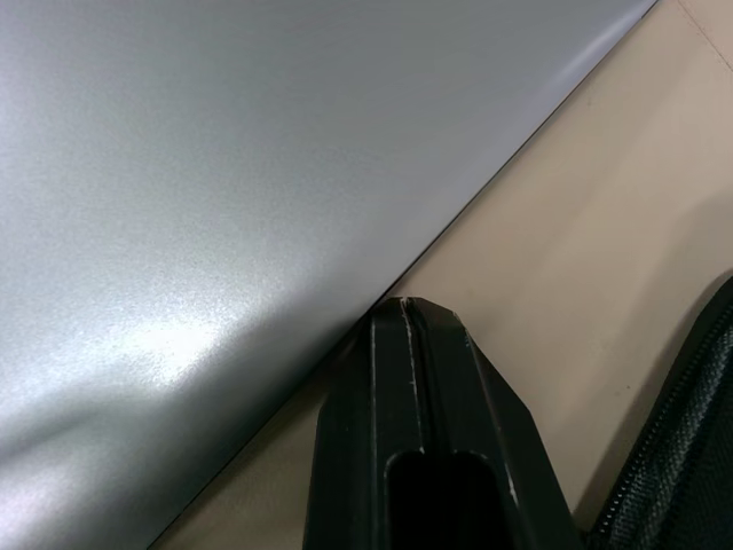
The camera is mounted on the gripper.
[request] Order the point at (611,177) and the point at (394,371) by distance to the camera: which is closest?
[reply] The point at (394,371)
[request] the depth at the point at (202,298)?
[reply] Roughly 3.0 in
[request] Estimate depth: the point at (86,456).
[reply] Roughly 2.7 in
